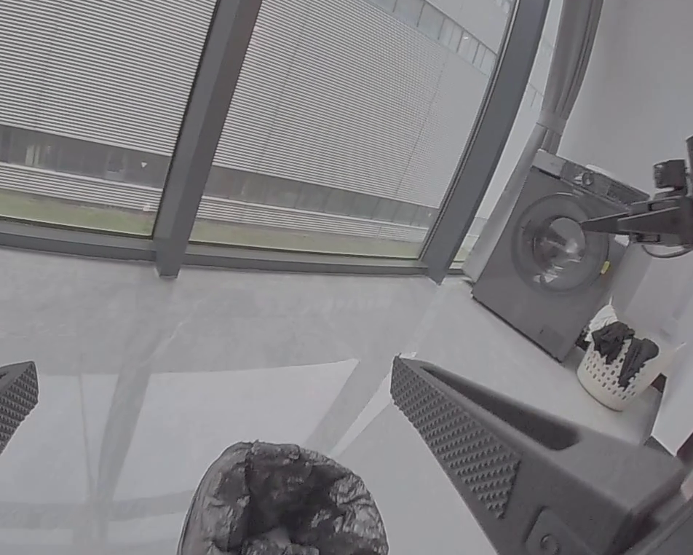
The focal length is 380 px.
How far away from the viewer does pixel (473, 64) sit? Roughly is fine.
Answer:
~160 cm
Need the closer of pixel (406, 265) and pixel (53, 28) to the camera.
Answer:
Pixel (53, 28)
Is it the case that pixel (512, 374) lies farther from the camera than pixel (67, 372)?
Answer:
Yes
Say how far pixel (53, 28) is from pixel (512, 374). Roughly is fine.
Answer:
~191 cm
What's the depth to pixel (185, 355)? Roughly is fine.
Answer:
~87 cm
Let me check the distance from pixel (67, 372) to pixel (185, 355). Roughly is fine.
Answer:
~29 cm
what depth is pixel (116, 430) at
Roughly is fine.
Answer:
~62 cm
